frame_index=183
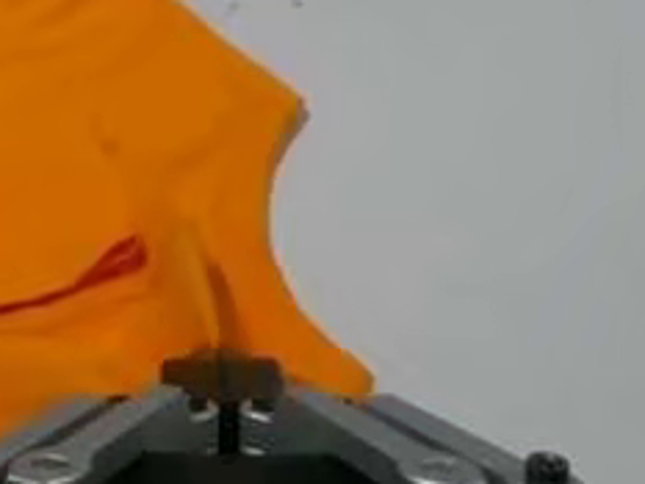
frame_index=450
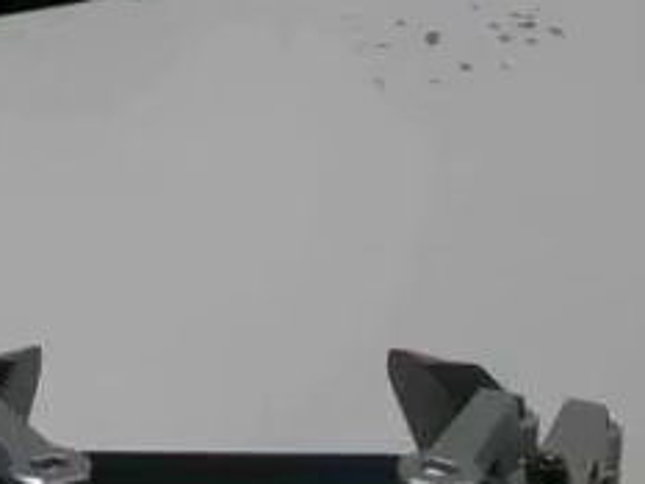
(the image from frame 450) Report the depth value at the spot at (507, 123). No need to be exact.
47 cm.
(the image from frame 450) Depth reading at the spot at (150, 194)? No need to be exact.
45 cm.
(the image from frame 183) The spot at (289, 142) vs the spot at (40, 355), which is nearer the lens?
The spot at (40, 355).
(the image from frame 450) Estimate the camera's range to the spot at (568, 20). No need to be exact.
55 cm.
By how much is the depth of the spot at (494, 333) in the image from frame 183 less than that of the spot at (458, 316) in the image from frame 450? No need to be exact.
10 cm.
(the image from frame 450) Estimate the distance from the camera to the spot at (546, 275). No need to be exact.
38 cm.
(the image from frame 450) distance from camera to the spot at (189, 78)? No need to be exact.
55 cm.
